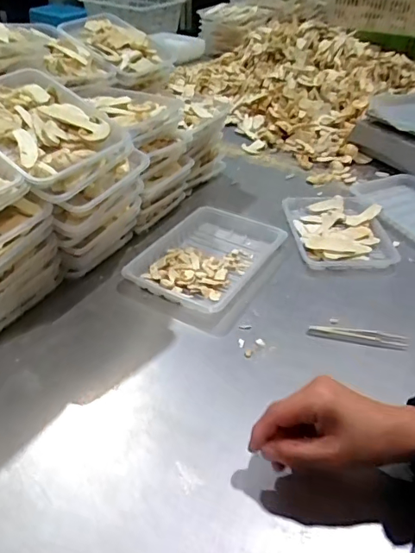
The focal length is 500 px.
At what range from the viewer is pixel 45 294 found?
24.54 inches

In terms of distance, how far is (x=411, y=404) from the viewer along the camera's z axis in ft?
1.430

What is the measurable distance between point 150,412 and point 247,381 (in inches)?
4.34

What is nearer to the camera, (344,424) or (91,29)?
(344,424)

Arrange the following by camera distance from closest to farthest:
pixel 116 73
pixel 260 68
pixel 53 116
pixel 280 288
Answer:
pixel 53 116, pixel 280 288, pixel 116 73, pixel 260 68

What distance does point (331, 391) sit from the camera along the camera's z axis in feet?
1.341

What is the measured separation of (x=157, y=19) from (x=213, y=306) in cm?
217.0

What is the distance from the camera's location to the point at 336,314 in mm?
615

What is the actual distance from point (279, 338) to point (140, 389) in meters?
0.173

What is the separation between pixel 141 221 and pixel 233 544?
1.498ft

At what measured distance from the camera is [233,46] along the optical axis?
4.488 ft

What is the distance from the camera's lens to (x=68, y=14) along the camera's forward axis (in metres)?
2.378

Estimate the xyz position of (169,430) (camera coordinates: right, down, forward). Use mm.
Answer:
(-37, 148, 485)

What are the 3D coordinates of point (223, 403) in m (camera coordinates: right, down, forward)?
(0.016, 0.130, 0.515)

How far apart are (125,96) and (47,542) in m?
0.568

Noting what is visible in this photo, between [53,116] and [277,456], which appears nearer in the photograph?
[277,456]

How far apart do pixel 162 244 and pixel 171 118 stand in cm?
18.2

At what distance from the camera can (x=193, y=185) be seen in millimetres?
851

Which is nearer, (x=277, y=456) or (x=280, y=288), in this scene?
(x=277, y=456)

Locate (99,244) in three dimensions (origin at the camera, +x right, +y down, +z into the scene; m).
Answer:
(-0.143, -0.042, 0.657)

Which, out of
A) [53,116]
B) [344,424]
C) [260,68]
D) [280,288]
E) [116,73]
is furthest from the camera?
[260,68]

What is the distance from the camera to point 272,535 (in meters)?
0.411

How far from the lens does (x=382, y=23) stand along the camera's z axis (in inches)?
54.21
